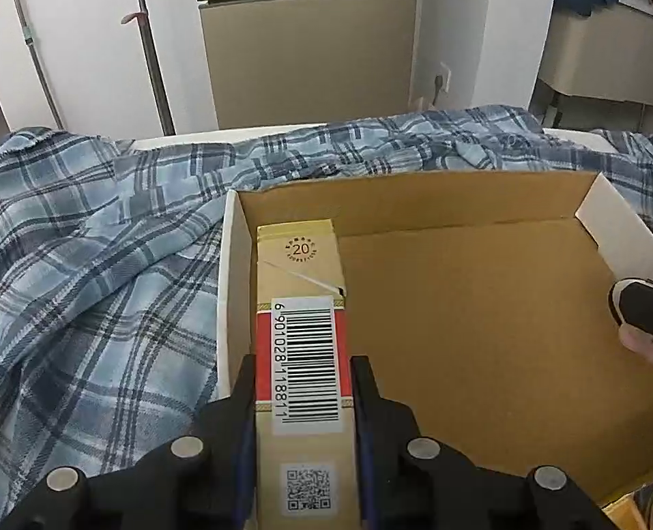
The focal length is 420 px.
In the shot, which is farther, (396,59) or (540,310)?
(396,59)

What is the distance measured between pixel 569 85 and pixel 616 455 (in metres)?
1.43

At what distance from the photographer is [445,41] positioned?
1.25 meters

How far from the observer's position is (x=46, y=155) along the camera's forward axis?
10.56 inches

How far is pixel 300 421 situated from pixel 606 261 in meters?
0.24

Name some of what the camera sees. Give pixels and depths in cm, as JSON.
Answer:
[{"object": "barcode-labelled carton", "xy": [305, 346], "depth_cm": 10.0}]

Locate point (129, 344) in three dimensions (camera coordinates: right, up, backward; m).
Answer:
(-0.097, -0.039, -0.188)

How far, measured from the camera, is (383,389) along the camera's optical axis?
0.587 feet

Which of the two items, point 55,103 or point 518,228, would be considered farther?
point 55,103

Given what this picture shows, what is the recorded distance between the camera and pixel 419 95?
155.0 centimetres

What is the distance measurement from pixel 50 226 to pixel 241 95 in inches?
33.39

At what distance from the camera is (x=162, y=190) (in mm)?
267

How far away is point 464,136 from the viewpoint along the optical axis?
303mm

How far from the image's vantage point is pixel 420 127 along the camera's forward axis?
32.9cm

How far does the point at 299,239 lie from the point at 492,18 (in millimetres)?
1214

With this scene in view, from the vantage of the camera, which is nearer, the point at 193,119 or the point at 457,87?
the point at 457,87

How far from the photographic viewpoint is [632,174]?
26.1 centimetres

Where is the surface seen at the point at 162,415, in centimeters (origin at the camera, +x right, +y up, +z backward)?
(-6.8, -6.3, -15.9)
